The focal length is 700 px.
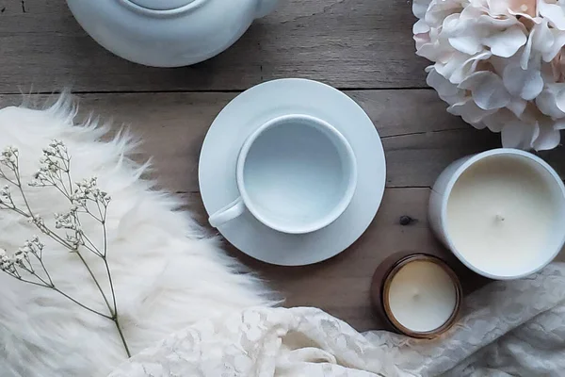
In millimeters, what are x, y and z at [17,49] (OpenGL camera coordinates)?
(-302, 158, -794)

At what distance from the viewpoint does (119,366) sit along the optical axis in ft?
2.31

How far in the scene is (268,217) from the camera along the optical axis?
2.52 feet

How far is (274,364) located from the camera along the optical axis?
2.40 ft

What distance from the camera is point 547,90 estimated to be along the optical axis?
2.35 feet

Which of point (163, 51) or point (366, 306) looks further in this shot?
point (366, 306)

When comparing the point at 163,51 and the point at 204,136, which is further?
the point at 204,136

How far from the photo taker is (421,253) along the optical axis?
0.80 metres

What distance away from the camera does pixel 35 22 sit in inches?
31.2

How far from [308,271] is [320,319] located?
0.06 m

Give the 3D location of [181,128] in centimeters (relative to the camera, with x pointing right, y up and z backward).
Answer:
(-12, 7, -81)

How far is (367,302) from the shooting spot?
0.82 meters

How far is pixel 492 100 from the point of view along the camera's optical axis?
732mm

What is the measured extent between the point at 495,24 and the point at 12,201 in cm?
52

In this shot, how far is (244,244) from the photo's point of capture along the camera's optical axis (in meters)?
0.78

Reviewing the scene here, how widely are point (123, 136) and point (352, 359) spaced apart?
1.18 ft

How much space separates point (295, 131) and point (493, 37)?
23 centimetres

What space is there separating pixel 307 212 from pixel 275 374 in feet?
0.59

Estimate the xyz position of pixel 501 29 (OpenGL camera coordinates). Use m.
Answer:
(0.22, 0.16, -0.70)

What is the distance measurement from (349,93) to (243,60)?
0.13 meters
